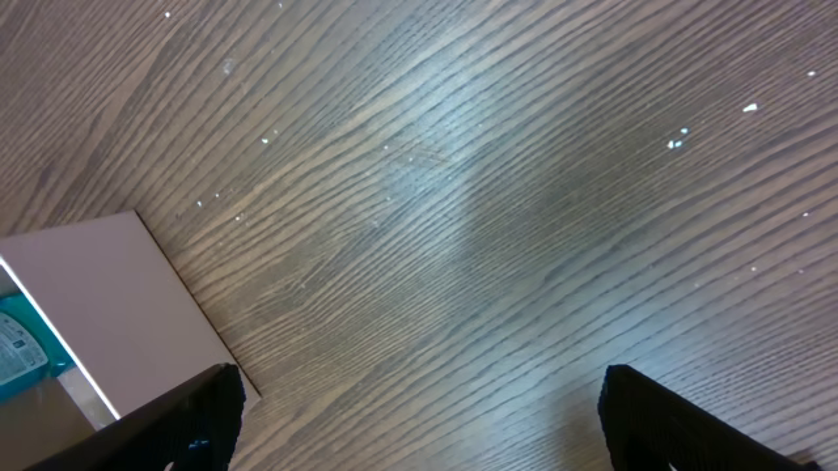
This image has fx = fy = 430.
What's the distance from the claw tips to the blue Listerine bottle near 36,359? 38.3 centimetres
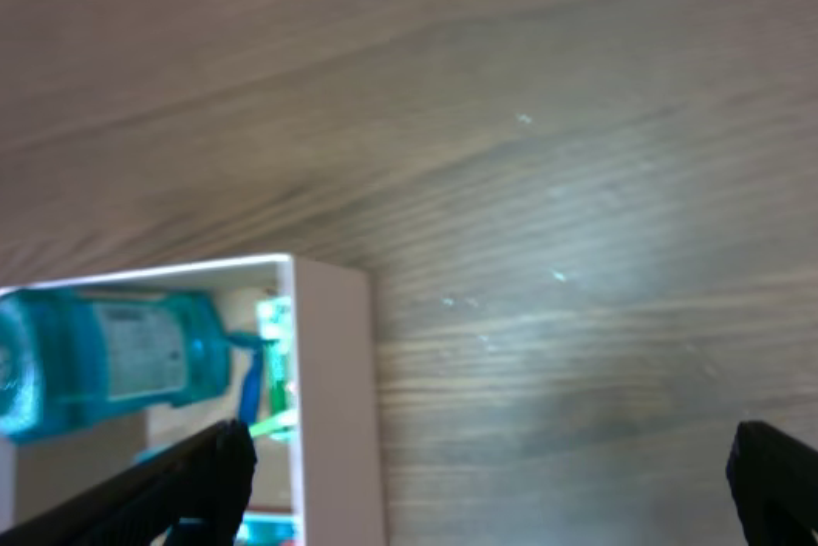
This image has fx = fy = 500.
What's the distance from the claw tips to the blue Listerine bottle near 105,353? 27.0 centimetres
